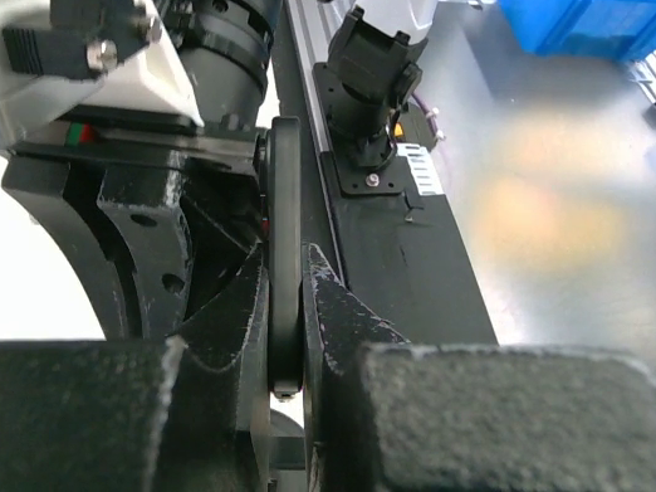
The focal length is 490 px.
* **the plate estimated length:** 7 cm.
